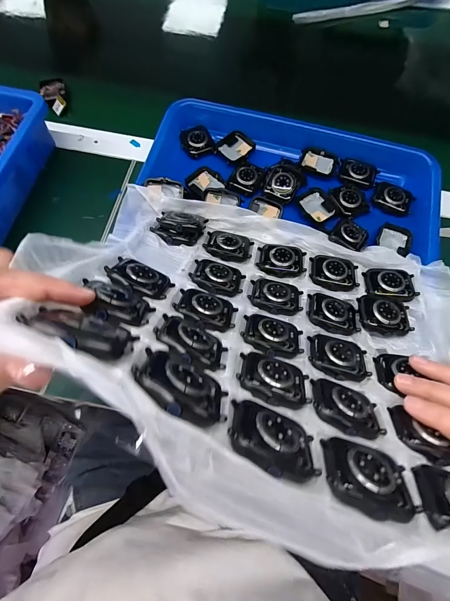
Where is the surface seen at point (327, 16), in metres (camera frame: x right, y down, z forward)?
(0.170, -0.472, 0.514)

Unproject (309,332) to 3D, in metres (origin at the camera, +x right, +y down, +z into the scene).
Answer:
(0.070, 0.027, 0.254)

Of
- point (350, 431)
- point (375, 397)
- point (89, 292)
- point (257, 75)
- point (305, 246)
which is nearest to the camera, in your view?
point (89, 292)

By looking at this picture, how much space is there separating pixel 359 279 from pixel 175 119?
0.28 metres

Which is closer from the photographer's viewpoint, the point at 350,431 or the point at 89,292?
the point at 89,292

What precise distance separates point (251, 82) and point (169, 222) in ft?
3.31

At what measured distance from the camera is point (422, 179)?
0.36 m

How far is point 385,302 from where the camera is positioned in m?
0.28

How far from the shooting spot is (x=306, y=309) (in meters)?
0.27

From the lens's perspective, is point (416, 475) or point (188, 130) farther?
point (188, 130)

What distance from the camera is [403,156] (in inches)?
14.43

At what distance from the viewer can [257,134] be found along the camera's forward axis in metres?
0.38

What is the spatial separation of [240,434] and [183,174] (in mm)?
302

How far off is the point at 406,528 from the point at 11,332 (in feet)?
0.62

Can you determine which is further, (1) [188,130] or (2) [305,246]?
(1) [188,130]

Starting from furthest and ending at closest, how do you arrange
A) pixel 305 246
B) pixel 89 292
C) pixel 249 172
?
1. pixel 249 172
2. pixel 305 246
3. pixel 89 292

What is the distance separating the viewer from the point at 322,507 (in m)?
0.13

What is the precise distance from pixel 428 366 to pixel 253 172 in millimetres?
266

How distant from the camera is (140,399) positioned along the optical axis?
0.395ft

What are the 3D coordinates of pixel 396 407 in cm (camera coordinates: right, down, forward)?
(12.0, 7.5, 21.5)

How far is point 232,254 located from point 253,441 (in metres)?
0.19

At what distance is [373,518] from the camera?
144 mm

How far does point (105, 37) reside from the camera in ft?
4.18
